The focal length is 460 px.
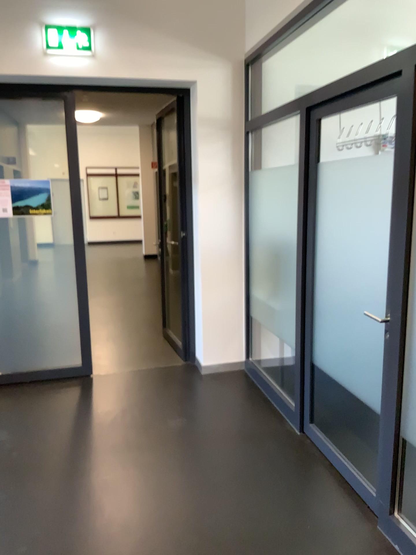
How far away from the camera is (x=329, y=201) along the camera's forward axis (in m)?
2.69

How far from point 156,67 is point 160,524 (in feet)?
10.2

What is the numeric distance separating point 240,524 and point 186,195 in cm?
269

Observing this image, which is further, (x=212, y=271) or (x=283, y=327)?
(x=212, y=271)

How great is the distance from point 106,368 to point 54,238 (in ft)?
4.11

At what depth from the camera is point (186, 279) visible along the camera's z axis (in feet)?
14.1

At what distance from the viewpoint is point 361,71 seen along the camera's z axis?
2.19 meters

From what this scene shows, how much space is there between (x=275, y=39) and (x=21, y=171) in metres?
2.19

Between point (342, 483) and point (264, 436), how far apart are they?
0.63m

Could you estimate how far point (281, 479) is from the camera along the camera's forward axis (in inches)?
102

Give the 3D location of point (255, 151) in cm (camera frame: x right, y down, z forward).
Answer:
(41, -101, 392)

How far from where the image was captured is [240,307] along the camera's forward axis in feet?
13.4

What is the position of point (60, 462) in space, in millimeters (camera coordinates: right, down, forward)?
(-879, 1142, 2791)

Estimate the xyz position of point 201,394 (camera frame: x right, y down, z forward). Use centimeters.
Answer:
(-4, 97, 368)

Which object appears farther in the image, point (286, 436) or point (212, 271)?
point (212, 271)

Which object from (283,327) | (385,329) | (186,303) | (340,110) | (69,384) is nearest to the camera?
(385,329)

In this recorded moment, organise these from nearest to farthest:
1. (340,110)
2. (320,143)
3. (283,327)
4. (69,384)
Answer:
(340,110) → (320,143) → (283,327) → (69,384)

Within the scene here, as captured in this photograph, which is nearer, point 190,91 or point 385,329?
point 385,329

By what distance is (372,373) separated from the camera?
7.40 ft

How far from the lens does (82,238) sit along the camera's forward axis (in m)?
3.94

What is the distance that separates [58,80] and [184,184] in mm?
1301

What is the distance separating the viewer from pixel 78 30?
135 inches

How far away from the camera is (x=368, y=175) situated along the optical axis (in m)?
2.24
